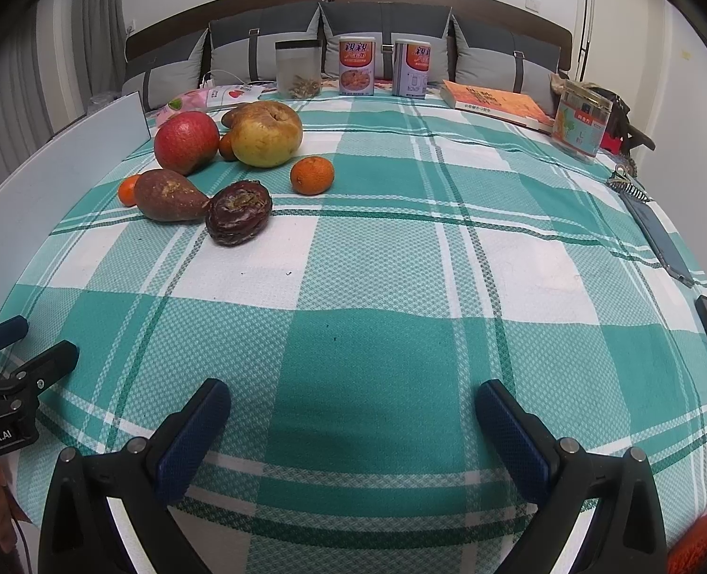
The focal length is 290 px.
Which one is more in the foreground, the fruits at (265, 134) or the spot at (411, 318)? spot at (411, 318)
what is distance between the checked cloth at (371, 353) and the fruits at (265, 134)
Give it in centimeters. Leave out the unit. 18.4
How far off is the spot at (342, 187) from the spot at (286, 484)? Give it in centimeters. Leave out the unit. 19.2
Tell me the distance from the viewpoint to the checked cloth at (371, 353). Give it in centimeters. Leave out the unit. 11.9
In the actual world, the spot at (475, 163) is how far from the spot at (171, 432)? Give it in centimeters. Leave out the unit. 30.4
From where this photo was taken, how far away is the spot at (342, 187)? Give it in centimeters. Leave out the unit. 20.9
